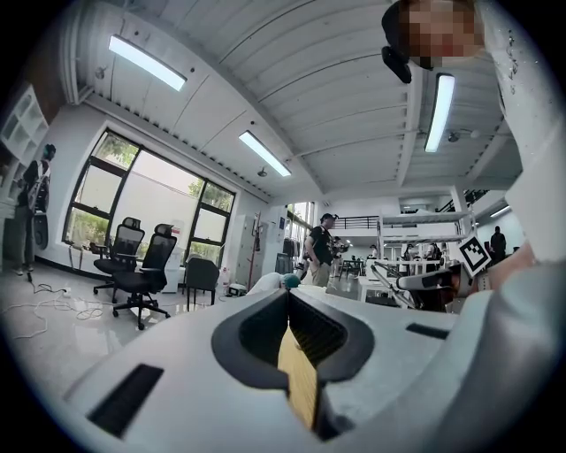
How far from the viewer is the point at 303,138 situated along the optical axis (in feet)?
6.59

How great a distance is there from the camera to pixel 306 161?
2591 millimetres

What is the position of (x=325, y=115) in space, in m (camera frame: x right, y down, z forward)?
(0.574, -1.526, 1.522)

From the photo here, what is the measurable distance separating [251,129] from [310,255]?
222.4 centimetres

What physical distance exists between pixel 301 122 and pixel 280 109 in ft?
1.19

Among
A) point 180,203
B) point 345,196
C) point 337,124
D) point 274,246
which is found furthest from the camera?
point 274,246

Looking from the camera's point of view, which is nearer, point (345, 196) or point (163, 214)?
point (163, 214)

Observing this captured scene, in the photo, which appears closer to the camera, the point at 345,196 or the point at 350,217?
the point at 345,196

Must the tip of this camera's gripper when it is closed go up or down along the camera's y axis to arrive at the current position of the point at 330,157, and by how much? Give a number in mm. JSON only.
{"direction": "up", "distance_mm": 1352}

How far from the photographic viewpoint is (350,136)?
1.79 meters

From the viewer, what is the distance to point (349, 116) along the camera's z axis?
4.757 ft

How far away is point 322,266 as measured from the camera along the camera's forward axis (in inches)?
73.32

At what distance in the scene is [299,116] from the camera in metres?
1.60

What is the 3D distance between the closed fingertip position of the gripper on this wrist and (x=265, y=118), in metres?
2.11

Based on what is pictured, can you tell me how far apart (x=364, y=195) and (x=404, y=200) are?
490.6 cm

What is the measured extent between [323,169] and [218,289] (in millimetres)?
3370

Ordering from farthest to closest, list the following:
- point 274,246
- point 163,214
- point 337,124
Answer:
1. point 274,246
2. point 163,214
3. point 337,124

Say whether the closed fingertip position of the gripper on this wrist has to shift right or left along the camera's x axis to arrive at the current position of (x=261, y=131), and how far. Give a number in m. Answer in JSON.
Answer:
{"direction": "left", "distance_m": 0.396}

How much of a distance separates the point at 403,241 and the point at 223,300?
3.52 meters

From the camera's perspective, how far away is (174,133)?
1853 millimetres

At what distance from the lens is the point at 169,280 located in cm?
174.5

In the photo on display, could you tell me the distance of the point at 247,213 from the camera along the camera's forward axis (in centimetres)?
373.0

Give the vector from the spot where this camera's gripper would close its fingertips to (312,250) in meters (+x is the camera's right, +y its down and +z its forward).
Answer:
(0.398, 0.334, 1.794)

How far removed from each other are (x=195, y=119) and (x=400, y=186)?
13.983 feet

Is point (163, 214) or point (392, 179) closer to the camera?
point (163, 214)

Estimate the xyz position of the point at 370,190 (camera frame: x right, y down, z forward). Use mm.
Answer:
(2050, -811, 2849)

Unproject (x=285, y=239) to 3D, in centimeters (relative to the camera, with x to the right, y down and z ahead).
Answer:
(1.6, 58.3, 513.8)
